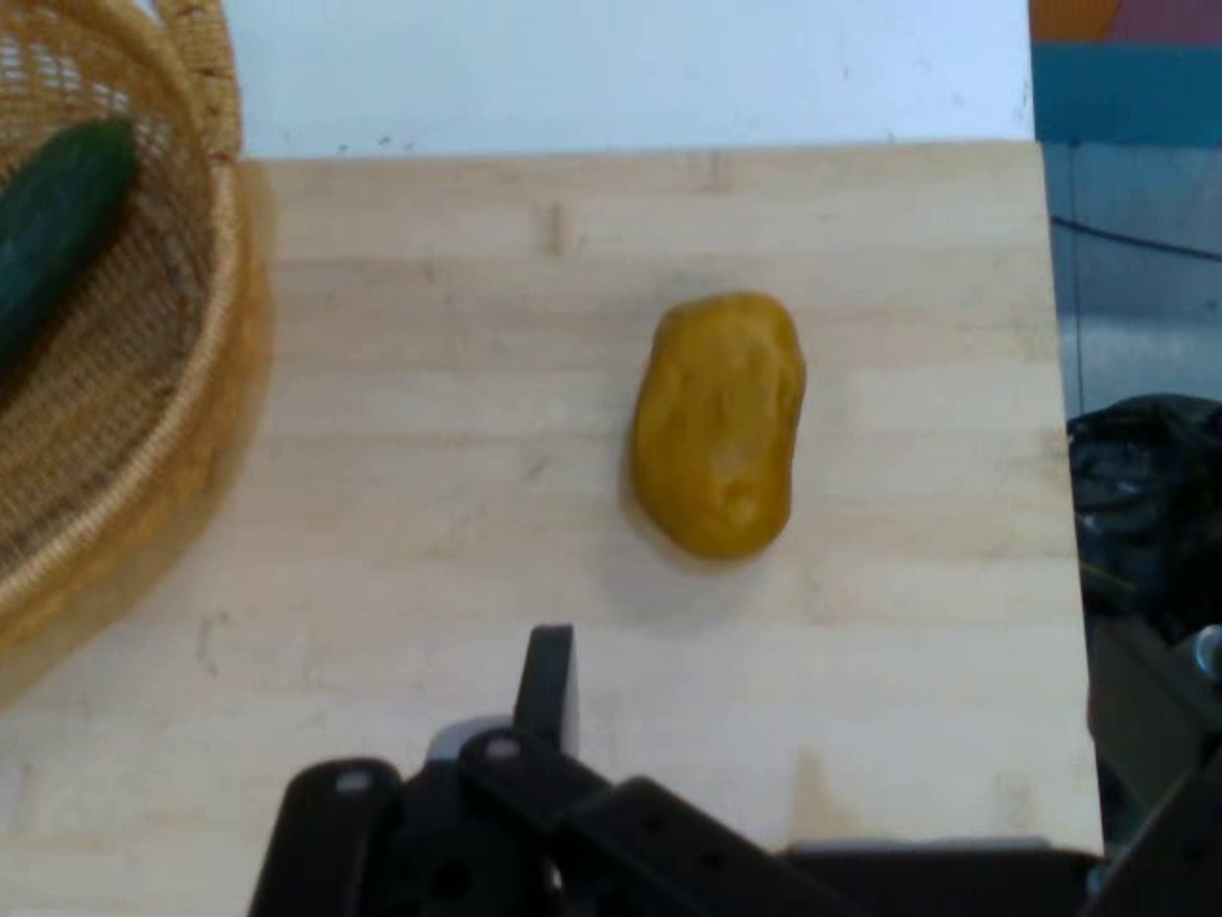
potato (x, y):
(720, 426)
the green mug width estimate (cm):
No green mug in this image.
